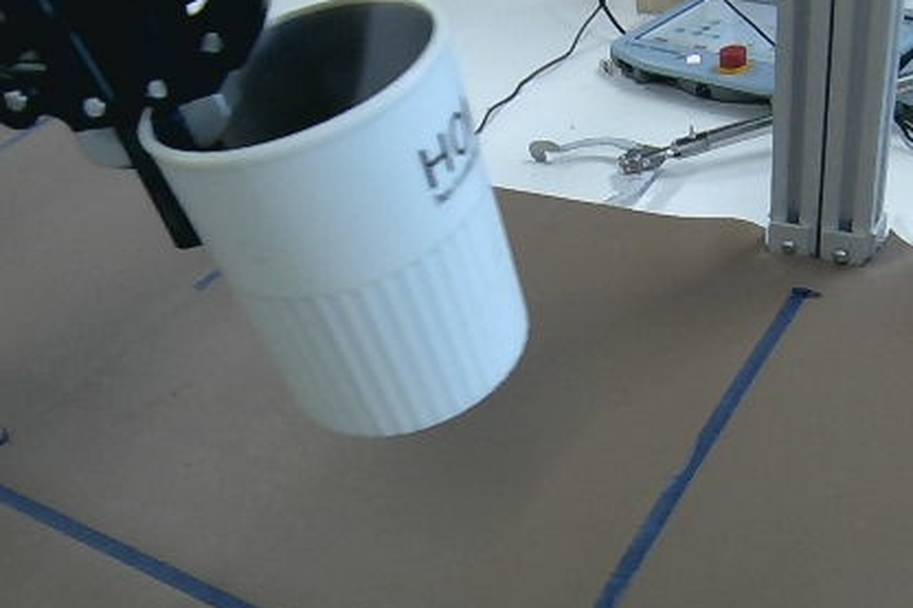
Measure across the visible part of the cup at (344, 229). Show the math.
Real span ≈ 8.7 cm
Edges: (235, 295), (480, 149)
Apparent span = √((480 − 235)² + (295 − 149)²) = 285 px
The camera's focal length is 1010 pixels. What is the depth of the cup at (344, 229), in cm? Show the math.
Distance = focal length × real span / apparent span = 1010 × 8.7 / 285 = 30.8 cm
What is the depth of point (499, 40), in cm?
129.0
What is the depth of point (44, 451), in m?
0.62
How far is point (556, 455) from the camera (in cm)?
54.5
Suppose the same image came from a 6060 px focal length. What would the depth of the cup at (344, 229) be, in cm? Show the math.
Distance = focal length × real span / apparent span = 6060 × 8.7 / 285 = 185.0 cm
